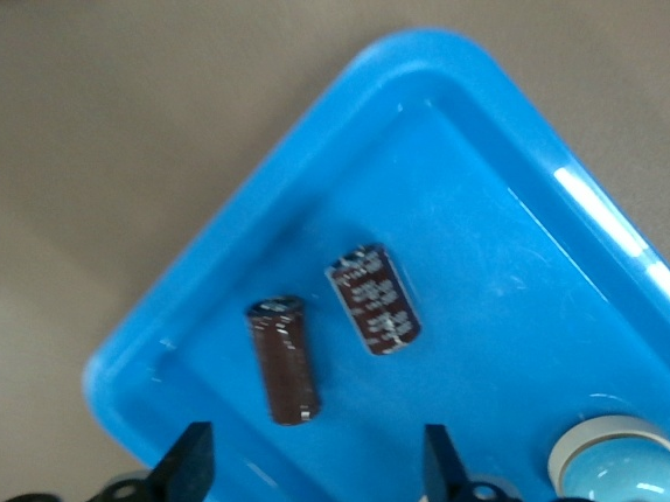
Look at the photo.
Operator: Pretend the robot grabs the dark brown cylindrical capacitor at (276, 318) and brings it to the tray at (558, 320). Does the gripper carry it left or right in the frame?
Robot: right
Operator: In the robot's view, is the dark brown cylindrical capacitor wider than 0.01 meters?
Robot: yes
